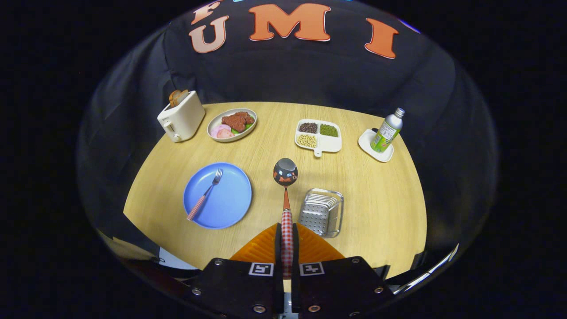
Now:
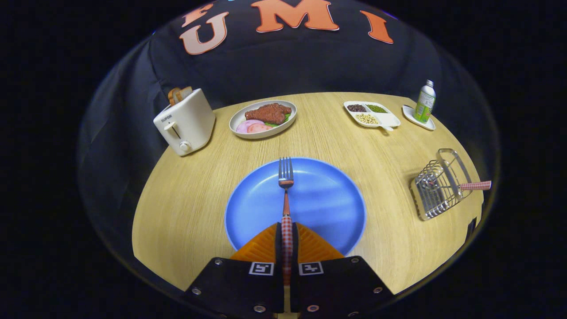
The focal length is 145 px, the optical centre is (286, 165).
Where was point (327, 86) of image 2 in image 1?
[307, 97]
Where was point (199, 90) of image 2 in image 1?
[194, 93]
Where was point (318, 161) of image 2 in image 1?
[239, 169]
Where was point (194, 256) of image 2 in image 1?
[165, 207]
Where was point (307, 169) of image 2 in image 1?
[231, 175]
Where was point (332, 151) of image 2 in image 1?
[260, 162]
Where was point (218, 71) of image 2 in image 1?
[218, 70]
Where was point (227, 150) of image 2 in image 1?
[202, 145]
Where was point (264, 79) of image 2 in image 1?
[254, 84]
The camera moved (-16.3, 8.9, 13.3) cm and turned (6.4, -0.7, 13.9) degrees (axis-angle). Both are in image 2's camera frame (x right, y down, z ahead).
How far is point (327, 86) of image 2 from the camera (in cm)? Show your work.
Same point in image 1: (307, 97)
Lens distortion: too large to triangulate
Depth ≈ 55.9 cm
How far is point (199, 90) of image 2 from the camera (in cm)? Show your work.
Same point in image 1: (194, 93)
Lens distortion: too large to triangulate
Depth ≈ 33.6 cm
